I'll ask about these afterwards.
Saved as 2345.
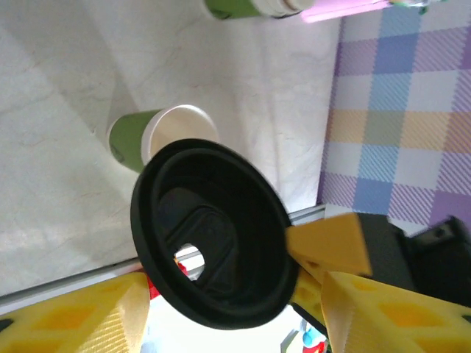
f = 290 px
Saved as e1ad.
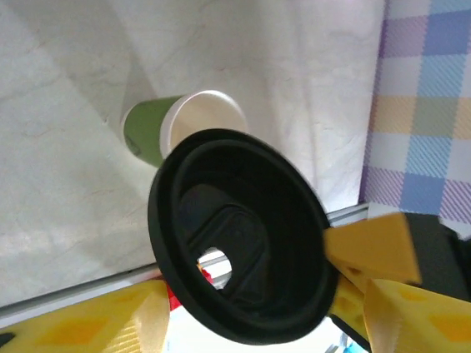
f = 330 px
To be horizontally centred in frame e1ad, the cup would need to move right.
